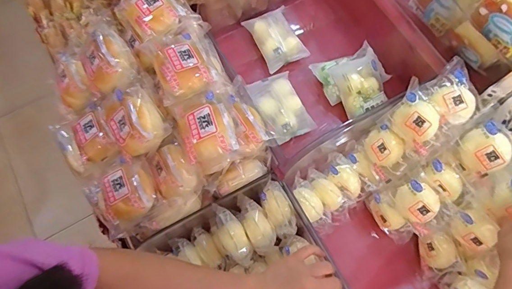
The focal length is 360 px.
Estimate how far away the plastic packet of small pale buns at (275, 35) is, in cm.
70.4
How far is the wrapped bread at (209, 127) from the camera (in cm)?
48.5
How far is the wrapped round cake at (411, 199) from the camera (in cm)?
52.3
